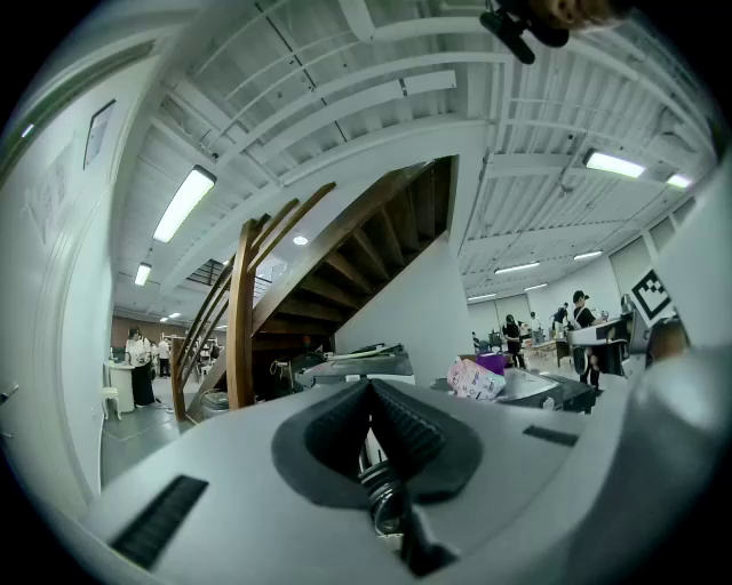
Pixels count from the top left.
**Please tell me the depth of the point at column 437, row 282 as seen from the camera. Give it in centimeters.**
Around 211.6 centimeters.

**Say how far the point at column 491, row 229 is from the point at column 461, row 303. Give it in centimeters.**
Around 142.1 centimeters.

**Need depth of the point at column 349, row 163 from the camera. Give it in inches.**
Around 40.8 inches.

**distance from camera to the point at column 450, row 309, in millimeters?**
Around 2025 millimeters.

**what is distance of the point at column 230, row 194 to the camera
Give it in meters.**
Around 1.301 meters.

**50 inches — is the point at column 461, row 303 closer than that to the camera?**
No.

